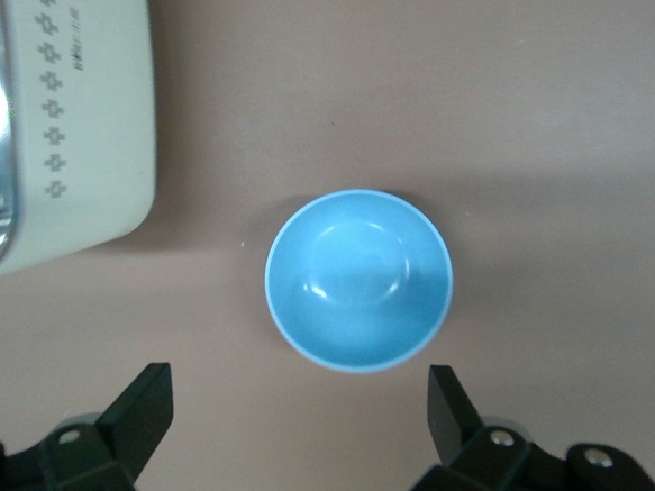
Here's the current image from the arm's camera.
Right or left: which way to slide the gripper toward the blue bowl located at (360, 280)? right
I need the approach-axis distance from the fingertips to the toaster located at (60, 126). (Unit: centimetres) 6.1 centimetres
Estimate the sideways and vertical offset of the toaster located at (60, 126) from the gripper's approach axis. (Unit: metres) left: 0.123 metres, up: 0.107 metres
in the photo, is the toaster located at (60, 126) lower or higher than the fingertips higher
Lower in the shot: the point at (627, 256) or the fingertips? the fingertips
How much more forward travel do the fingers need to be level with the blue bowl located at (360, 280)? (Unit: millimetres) 190 millimetres
